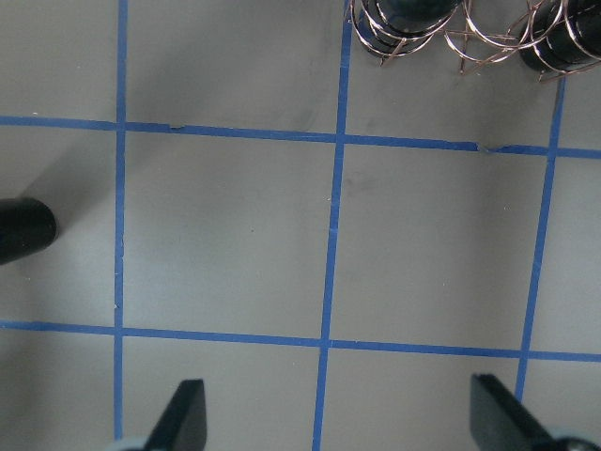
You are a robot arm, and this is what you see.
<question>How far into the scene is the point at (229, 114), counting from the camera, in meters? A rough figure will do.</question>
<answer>0.48 m or so.</answer>
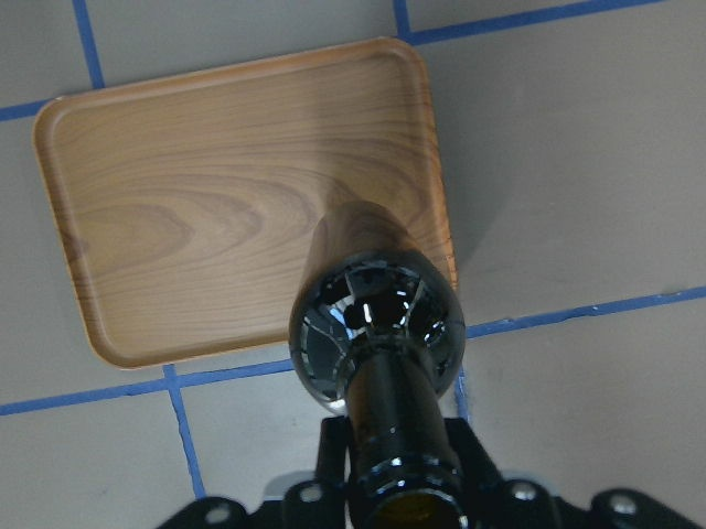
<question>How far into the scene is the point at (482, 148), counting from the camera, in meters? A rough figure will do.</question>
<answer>0.41 m or so.</answer>
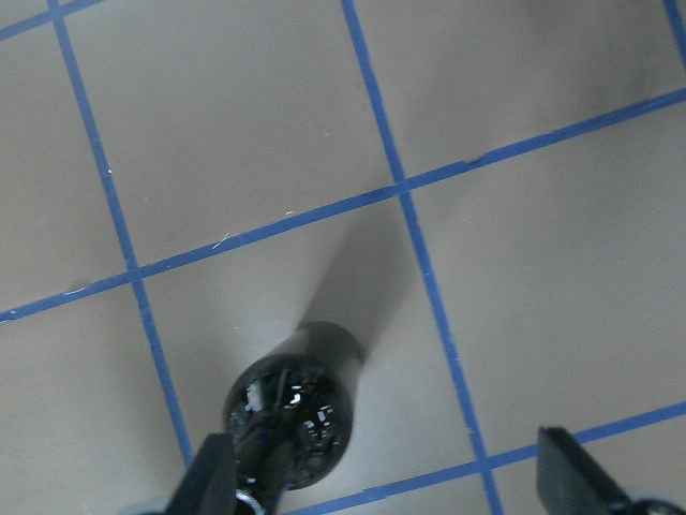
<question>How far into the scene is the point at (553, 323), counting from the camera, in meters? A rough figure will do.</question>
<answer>0.40 m or so.</answer>
